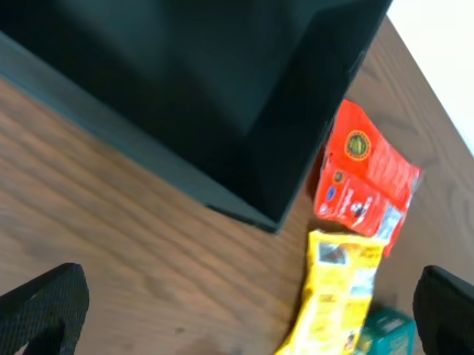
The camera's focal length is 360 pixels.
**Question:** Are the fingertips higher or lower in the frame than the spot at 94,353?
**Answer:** higher

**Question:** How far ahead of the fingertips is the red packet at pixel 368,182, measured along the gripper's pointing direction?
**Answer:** 23.0 centimetres

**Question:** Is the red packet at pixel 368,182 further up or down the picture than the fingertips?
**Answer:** up

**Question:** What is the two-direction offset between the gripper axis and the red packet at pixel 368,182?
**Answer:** 11.8 centimetres right / 10.2 centimetres down

